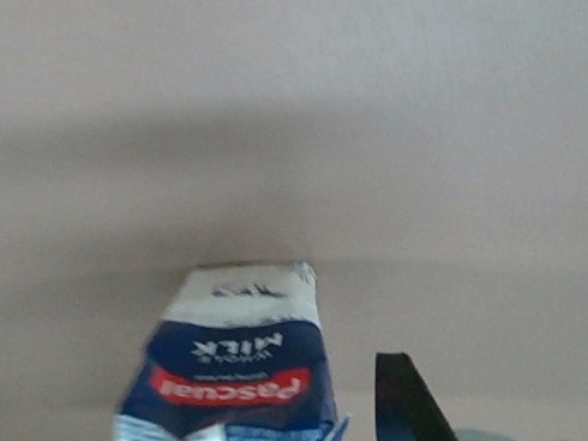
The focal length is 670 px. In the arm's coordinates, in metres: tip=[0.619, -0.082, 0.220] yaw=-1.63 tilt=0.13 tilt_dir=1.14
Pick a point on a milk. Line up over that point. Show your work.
Milk: at (232, 405)
Spot straight below the gripper: (249, 199)
Gap right in the picture: about 0.008 m (measured in the arm's xy plane; from this camera angle, the point appears left of the landing spot)
Gap up in the picture: about -0.034 m
Picture right, in the arm's axes = (cos(yaw), sin(yaw)) = (cos(-1.63), sin(-1.63)) = (-0.059, -0.998)
Picture up, in the arm's axes = (-sin(yaw), cos(yaw)) = (0.998, -0.059)
Move = gap right * picture right + gap up * picture up = 0.008 * (-0.059, -0.998) + (-0.034) * (0.998, -0.059) = (-0.034, -0.006) m
New position = tip + move = (0.619, -0.082) + (-0.034, -0.006) = (0.585, -0.088) m
Length of the move = sqrt((-0.034)^2 + (-0.006)^2) = 0.035 m
Already lined up (within 0.02 m)? 0.035 >= 0.02, so no
